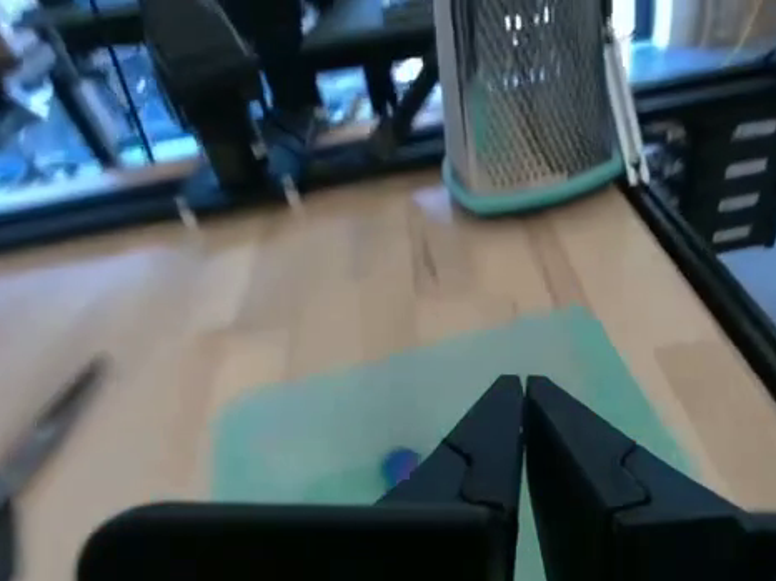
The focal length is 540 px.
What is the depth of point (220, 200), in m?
0.540
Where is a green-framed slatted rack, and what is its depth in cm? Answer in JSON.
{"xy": [532, 84], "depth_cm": 41.6}
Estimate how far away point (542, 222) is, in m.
0.458
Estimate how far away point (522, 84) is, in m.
0.415
